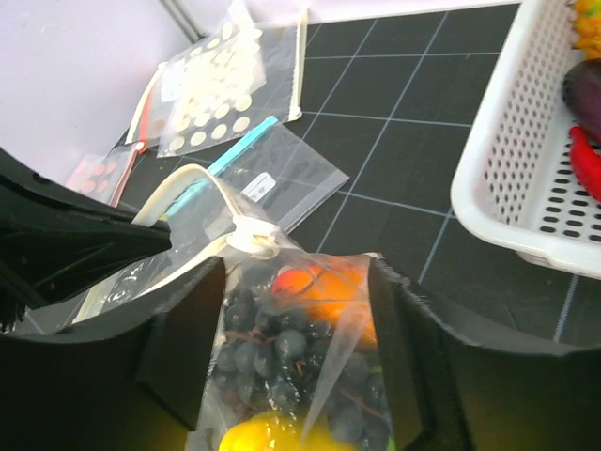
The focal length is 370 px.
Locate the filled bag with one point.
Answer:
(300,357)

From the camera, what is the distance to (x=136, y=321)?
0.261 feet

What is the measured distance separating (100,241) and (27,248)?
3.5 cm

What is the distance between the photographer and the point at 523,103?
0.275 meters

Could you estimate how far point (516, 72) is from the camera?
0.262m

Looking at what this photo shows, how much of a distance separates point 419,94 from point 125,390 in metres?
0.439

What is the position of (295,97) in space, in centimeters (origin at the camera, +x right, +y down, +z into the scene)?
(-0.9, -18.1, 52.2)

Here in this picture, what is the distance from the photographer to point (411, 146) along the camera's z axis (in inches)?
15.56

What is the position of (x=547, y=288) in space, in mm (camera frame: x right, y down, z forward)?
(184, 48, 273)

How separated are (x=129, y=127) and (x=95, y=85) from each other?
97mm

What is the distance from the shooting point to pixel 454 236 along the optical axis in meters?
0.325

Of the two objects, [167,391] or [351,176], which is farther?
[351,176]

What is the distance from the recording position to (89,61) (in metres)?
0.693

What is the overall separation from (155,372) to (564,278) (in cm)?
29.7

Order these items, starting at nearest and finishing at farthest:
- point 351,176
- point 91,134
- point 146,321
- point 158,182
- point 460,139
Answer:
point 146,321
point 460,139
point 351,176
point 158,182
point 91,134

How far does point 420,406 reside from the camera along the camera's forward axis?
0.289ft

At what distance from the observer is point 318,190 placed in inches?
16.51

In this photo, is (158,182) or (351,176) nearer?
(351,176)
